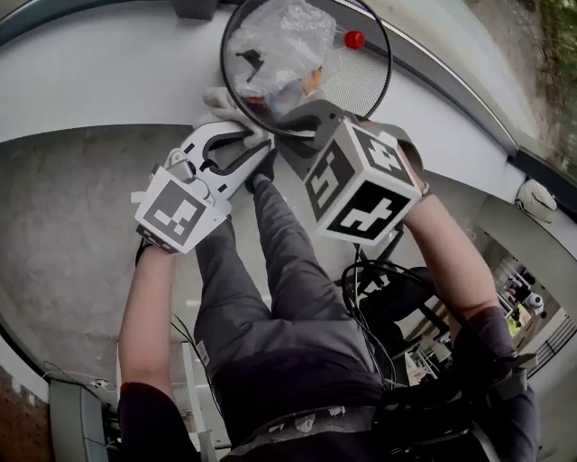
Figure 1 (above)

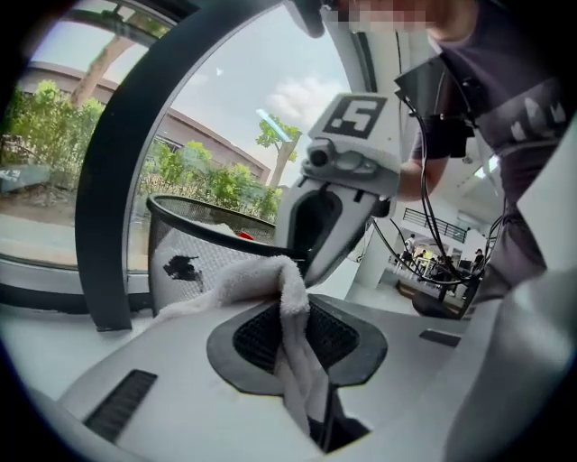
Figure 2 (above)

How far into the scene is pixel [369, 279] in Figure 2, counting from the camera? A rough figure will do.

Maybe 180 cm.

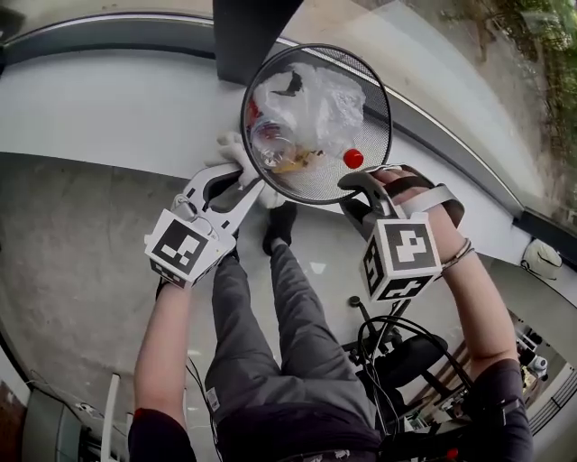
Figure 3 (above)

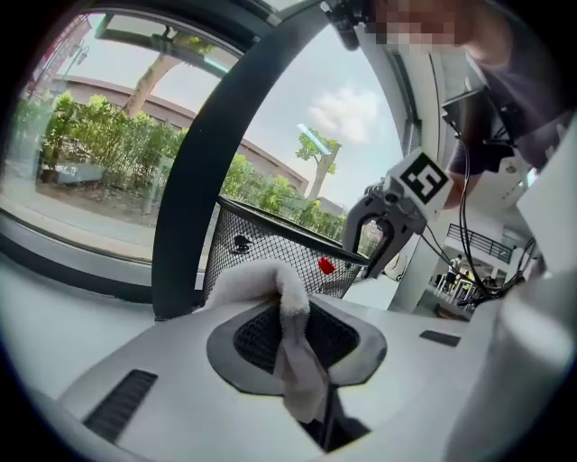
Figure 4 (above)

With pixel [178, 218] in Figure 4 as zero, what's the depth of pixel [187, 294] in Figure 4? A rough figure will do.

By about 3 cm.

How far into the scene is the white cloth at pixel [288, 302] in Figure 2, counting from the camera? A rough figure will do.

It's 9 cm away.

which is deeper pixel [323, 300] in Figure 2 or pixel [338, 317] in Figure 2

pixel [323, 300] in Figure 2

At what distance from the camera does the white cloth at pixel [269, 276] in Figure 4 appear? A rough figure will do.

Its depth is about 10 cm.

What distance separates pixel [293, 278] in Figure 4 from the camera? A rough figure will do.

Depth: 9 cm.

